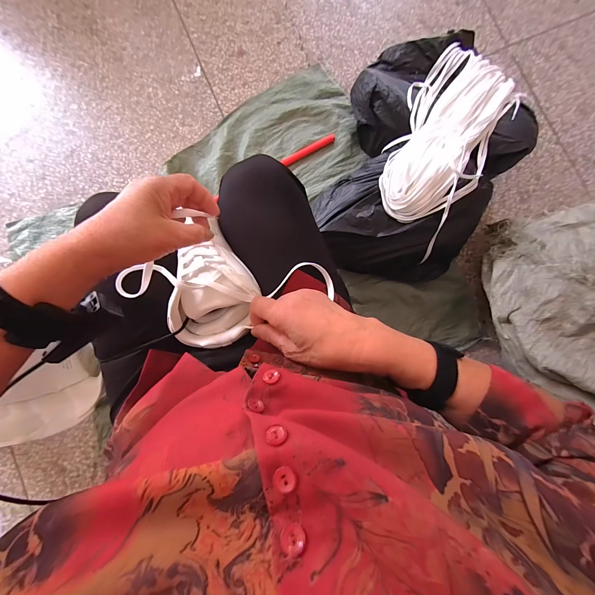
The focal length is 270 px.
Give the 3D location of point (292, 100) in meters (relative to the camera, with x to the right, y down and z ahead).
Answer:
(-0.015, -0.627, 0.868)

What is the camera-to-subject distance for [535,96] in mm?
895

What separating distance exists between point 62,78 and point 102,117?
0.198 meters

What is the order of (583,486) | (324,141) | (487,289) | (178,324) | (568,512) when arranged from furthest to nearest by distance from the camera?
(324,141) > (487,289) > (178,324) > (583,486) > (568,512)

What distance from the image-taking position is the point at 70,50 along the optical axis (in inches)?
35.20

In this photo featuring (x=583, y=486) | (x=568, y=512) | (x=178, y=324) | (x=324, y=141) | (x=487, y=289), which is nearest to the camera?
(x=568, y=512)

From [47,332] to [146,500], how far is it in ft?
0.559

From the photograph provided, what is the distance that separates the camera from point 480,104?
2.169 feet

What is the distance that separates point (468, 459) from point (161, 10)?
4.553 feet

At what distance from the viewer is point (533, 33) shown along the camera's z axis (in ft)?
2.990

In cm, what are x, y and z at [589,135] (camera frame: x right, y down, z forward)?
(95.3, -52.9, 88.7)

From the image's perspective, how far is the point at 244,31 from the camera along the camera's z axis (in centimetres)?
89.3

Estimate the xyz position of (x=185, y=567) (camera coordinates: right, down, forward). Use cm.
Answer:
(-5.1, 12.3, 12.4)

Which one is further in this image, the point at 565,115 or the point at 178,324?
the point at 565,115

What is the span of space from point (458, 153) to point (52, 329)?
2.462ft

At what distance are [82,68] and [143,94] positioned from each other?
0.227 m

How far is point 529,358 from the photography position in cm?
56.7

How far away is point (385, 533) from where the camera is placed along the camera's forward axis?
0.422ft

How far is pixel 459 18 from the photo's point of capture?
2.988ft

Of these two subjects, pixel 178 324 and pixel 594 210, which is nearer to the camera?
pixel 178 324

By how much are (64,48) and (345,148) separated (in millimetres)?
982

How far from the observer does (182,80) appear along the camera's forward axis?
2.862 ft

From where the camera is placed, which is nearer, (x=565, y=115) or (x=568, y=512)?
(x=568, y=512)
